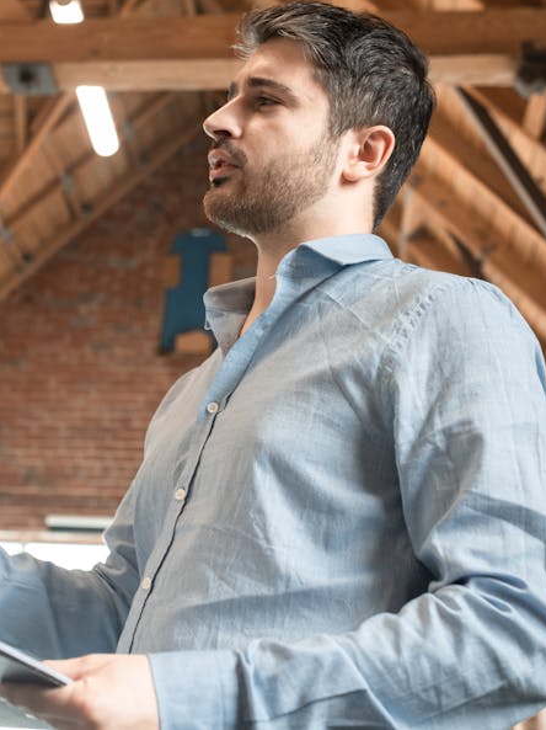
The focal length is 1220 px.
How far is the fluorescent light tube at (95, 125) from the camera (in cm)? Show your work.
Opposite edges: (87, 85), (109, 157)
Physical size ≈ 34.8 cm
Apparent size = √((109 - 87)² + (157 - 85)²) = 75 px
Depth = focal length · physical size / apparent size = 1220 · 34.8 / 75 = 566.1 cm
